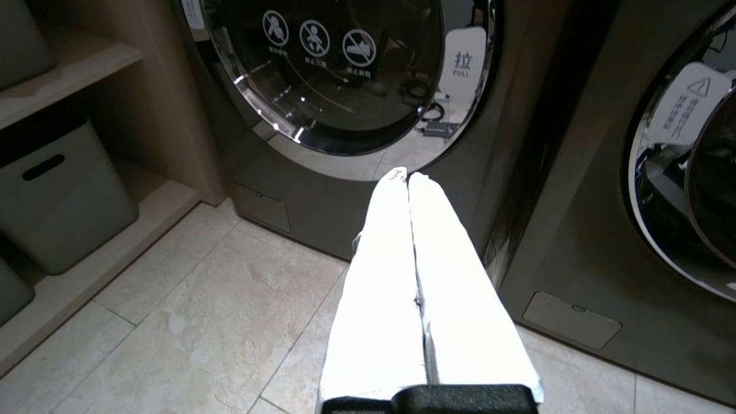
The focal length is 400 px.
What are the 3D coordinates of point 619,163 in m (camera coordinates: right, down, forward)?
(0.343, -0.059, 0.551)

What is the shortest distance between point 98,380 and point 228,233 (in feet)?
1.411

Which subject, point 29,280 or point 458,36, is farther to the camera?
point 29,280

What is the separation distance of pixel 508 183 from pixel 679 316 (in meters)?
0.358

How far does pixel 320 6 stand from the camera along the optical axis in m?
0.595

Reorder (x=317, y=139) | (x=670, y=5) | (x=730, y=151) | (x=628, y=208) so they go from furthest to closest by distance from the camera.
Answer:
(x=317, y=139) → (x=628, y=208) → (x=730, y=151) → (x=670, y=5)

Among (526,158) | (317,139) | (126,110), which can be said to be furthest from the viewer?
(126,110)

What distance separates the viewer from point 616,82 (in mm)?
501

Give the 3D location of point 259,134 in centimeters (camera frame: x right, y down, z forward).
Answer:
(-21.3, -14.4, 80.6)

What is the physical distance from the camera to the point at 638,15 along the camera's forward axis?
1.476ft

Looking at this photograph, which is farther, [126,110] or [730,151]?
[126,110]

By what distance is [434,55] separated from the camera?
22.13 inches

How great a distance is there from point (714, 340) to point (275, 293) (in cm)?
84.9

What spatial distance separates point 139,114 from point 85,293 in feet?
1.456

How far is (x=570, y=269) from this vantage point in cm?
71.1

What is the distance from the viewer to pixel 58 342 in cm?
88.4

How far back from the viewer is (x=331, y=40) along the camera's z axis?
62.1cm

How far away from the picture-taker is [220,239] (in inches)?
42.67

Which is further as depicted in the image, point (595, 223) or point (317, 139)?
point (317, 139)

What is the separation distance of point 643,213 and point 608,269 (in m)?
0.136

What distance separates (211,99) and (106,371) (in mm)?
602

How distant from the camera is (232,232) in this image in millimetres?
1100

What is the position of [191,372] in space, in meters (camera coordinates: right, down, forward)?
(-0.363, 0.341, 0.836)
